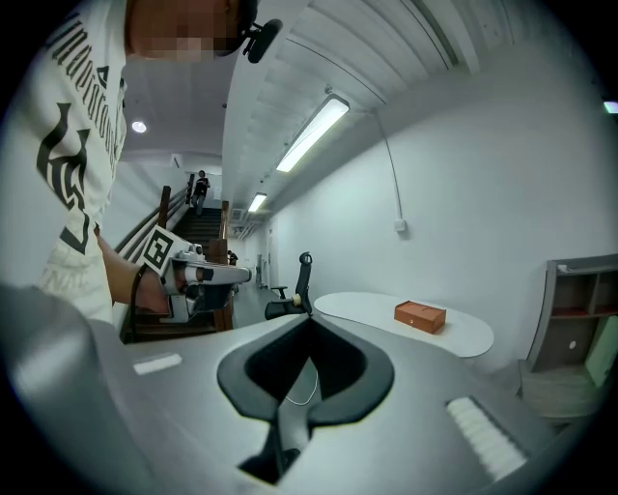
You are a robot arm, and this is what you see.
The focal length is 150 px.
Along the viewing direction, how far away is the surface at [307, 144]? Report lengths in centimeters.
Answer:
128.5 cm
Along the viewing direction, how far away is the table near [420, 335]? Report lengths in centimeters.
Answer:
50.6 cm
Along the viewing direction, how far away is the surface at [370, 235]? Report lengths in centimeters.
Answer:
132.6 cm
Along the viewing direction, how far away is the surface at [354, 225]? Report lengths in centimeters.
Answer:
149.2 cm
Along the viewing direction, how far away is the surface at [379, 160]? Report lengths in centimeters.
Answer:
118.9 cm
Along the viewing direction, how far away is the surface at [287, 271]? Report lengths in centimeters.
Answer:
313.8 cm
